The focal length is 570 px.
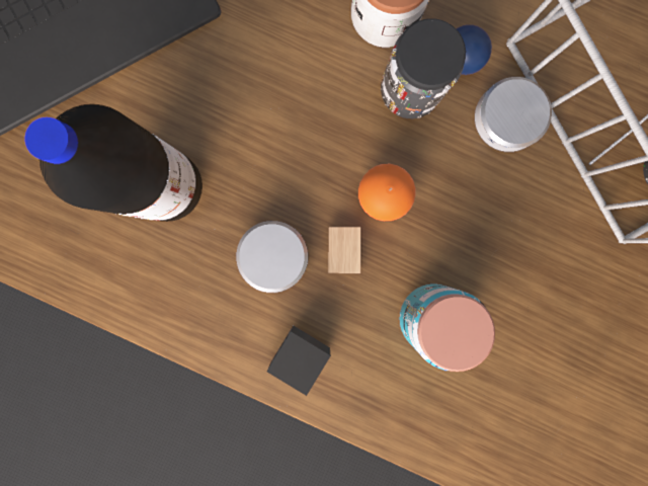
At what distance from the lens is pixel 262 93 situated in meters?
0.708

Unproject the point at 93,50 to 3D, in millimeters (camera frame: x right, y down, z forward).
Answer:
(-281, -236, 695)

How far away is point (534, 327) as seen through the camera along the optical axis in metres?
0.708

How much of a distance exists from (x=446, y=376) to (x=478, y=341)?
0.142 meters

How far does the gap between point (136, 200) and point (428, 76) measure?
310mm

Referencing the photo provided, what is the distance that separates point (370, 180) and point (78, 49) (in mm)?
392

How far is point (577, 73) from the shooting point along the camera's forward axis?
711 mm

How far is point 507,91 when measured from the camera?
0.675 m

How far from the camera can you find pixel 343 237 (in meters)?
0.686

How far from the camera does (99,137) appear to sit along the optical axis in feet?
1.428

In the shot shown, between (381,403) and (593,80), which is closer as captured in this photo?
(593,80)

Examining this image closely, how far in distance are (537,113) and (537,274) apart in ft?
0.644

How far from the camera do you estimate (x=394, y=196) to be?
2.121 ft

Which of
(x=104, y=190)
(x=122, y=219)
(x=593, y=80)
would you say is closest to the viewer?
(x=104, y=190)

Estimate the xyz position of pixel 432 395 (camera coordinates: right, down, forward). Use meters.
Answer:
(0.135, 0.189, 0.707)

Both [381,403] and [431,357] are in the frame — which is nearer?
[431,357]

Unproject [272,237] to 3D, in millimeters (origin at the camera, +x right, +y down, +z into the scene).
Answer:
(-60, -7, 672)

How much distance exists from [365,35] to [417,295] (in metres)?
0.319

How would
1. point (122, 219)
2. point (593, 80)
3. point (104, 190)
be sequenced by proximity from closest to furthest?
point (104, 190)
point (593, 80)
point (122, 219)

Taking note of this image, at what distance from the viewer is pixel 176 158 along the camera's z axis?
59.3 cm

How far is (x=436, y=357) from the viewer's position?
1.905ft

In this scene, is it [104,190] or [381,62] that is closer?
[104,190]

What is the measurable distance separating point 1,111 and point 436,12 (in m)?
0.550
